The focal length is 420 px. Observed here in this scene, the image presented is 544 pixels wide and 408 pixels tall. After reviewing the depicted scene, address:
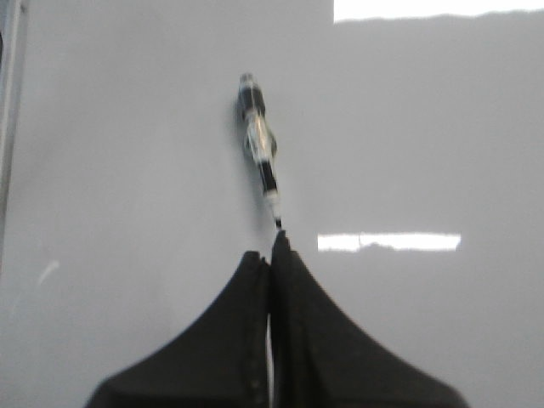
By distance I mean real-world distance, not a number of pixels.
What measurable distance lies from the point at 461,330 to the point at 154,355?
34.7cm

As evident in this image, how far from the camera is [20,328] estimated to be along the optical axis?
1.224ft

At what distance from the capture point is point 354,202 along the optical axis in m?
0.378

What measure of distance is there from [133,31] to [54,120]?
11.8 centimetres

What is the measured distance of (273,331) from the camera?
0.113 metres

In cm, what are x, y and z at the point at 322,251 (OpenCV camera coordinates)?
(4.5, 5.9, 37.2)

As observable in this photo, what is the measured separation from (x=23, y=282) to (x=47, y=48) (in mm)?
231

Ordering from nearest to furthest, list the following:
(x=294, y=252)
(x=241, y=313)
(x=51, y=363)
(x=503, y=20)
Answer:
(x=241, y=313) < (x=294, y=252) < (x=51, y=363) < (x=503, y=20)

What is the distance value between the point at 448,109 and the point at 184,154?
25.1cm

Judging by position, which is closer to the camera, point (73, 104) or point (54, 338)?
point (54, 338)

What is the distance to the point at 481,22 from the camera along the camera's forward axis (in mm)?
402

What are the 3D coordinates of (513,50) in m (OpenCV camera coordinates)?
(0.227, -0.127, 0.395)

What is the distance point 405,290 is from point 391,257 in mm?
29

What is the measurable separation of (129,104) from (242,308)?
36.3 centimetres

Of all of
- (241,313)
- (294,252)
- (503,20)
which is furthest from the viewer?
(503,20)

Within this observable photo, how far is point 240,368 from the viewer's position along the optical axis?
0.064m

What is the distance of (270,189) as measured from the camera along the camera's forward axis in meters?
0.356

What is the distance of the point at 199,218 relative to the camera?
1.261ft

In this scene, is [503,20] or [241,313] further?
[503,20]

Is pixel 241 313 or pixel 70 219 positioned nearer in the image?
pixel 241 313

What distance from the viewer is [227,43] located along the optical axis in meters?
0.417

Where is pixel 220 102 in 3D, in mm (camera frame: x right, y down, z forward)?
(-51, -81, 406)

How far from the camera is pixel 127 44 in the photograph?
1.384 ft
